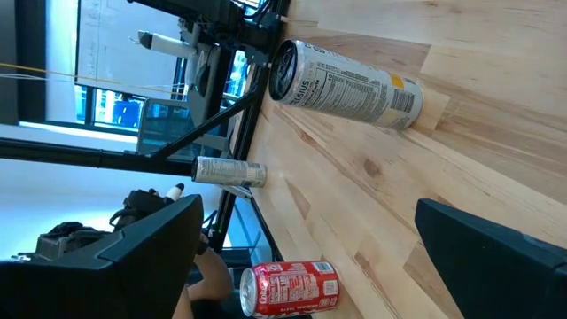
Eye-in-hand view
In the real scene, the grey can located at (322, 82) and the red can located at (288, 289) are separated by 24.7 cm, point to point.
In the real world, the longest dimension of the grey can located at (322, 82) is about 16.3 cm.
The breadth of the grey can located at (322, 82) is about 5.2 cm.
